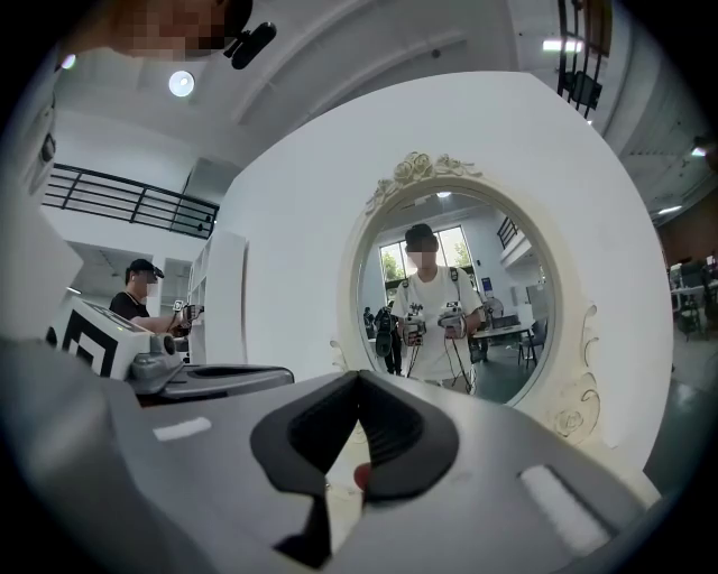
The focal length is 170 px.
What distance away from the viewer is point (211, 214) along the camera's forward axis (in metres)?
2.661

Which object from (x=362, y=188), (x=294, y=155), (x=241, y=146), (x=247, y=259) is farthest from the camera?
(x=241, y=146)

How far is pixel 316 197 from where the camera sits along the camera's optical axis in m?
0.614

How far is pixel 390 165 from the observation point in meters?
0.433

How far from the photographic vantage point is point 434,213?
0.383 m

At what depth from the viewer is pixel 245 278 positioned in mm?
1047

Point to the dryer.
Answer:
[362, 477]

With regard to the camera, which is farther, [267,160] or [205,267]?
[267,160]

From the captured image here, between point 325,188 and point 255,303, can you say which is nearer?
point 325,188

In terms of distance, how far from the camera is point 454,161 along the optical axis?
308 mm

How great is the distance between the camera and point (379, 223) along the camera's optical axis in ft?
1.438

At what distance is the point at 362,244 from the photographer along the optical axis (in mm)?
444

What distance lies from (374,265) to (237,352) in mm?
1116

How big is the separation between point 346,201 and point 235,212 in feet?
5.679

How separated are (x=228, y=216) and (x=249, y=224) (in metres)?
1.043

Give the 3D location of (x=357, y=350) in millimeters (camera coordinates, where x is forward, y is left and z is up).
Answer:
(407, 4, -159)

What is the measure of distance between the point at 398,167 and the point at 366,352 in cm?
48.3

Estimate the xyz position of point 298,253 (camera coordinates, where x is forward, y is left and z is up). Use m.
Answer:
(0.620, 0.229, 0.126)
